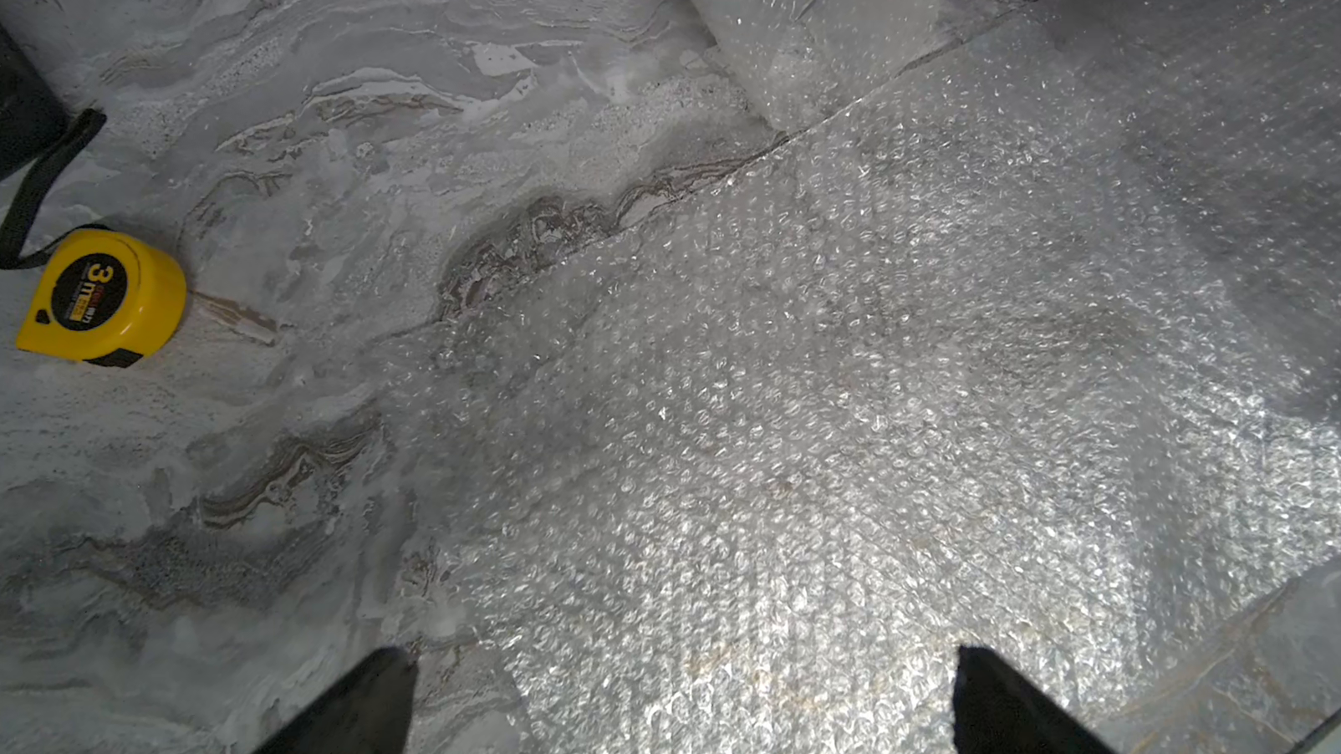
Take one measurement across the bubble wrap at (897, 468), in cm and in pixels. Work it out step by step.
Physical size ≈ 41.1 cm
Edge pixels: (516, 681), (1221, 287)
Apparent size = √((1221 − 516)² + (681 − 287)²) = 808 px
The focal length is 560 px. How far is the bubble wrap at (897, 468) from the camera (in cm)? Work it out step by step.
Distance = focal length × physical size ÷ apparent size = 560 × 41.1 ÷ 808 = 28.5 cm
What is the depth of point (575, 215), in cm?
30.2
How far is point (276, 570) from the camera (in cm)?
25.9
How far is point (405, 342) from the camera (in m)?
0.283
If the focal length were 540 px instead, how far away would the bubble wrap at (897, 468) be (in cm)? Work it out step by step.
Distance = focal length × physical size ÷ apparent size = 540 × 41.1 ÷ 808 = 27.5 cm
